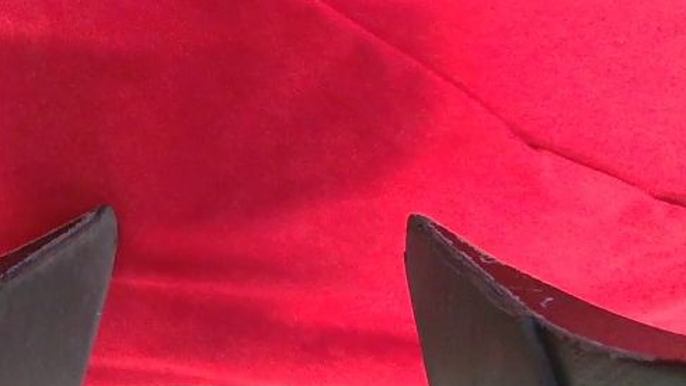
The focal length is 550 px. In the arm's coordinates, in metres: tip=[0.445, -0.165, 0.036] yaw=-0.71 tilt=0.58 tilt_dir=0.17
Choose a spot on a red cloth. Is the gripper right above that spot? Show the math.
Red cloth: pixel (279, 37)
Spot straight below the gripper: (237, 194)
Error right in the image ≈ 0.013 m
Error up in the image ≈ 0.046 m
Image right, in the arm's axes = (cos(yaw), sin(yaw)) = (cos(-0.71), sin(-0.71)) = (0.758, -0.652)
Image up, in the arm's axes = (-sin(yaw), cos(yaw)) = (0.652, 0.758)
Move = error right × image right + error up × image up = 0.013 × (0.758, -0.652) + 0.046 × (0.652, 0.758) = (0.040, 0.026) m
Goal = tip + move = (0.445, -0.165) + (0.040, 0.026) = (0.485, -0.139) m
Distance to move = √(0.040² + 0.026²) = 0.048 m
Lined up (within 0.02 m)? 0.048 ≥ 0.02, so no
